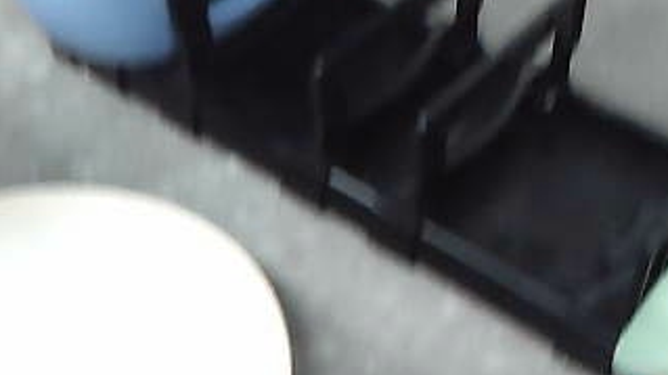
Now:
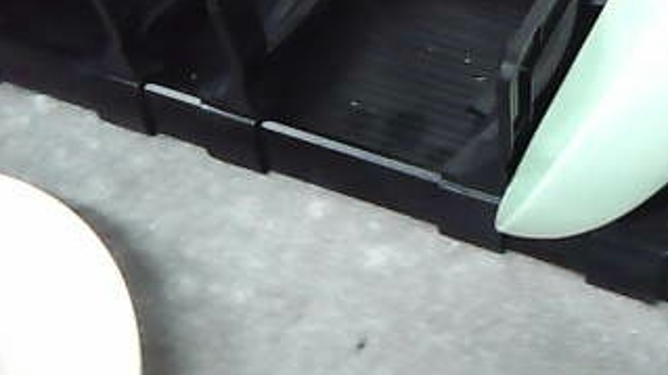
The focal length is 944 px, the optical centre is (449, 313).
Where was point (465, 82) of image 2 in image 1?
[599, 232]
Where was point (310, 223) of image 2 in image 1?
[443, 319]
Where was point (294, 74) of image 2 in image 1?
[454, 192]
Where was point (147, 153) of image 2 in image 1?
[314, 230]
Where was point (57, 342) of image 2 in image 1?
[210, 373]
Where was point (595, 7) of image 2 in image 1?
out of view
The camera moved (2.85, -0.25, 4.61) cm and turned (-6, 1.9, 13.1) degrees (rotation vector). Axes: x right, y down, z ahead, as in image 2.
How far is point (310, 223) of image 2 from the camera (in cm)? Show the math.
Same point in image 1: (443, 319)
Lens distortion: small
Corrected for the turn = (443, 319) rotated by (6, -1.9, -13.1) degrees = (402, 225)
Shift in x = 402 - 310 = 92 px
Pixels from centre = 402 - 449 = -47 px
Depth = (focal length * move right - pixels from centre * move ahead) / shift = (944 * 2.85 - (-47) * 4.61) / 92 = (2690.4 - (-216.67)) / 92 = 2907.07 / 92 = 31.6 cm
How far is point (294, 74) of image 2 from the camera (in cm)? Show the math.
Same point in image 1: (454, 192)
Lens distortion: small
Corrected for the turn = (454, 192) rotated by (6, -1.9, -13.1) degrees = (383, 96)
Shift in x = 383 - 294 = 89 px
Pixels from centre = 383 - 449 = -66 px
Depth = (focal length * move right - pixels from centre * move ahead) / shift = (944 * 2.85 - (-66) * 4.61) / 89 = (2690.4 - (-304.26)) / 89 = 2994.66 / 89 = 33.6 cm
